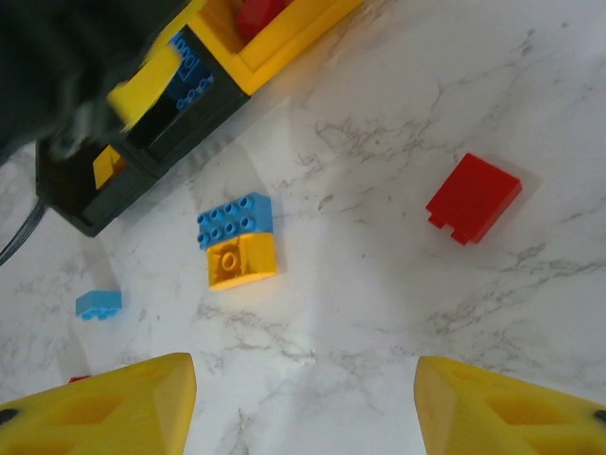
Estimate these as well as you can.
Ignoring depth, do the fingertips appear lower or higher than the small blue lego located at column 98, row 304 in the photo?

lower

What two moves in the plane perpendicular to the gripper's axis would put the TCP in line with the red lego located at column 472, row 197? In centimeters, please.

right: 8.8 cm, up: 0.6 cm

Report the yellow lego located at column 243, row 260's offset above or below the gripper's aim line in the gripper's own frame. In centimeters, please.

down: 6.0 cm

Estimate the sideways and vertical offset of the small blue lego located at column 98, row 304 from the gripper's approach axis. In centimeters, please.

left: 20.6 cm, down: 14.9 cm

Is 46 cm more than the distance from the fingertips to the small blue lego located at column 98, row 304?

yes

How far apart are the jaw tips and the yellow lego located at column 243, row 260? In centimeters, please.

18.3 cm

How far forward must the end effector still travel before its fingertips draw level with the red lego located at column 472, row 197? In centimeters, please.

11.7 cm

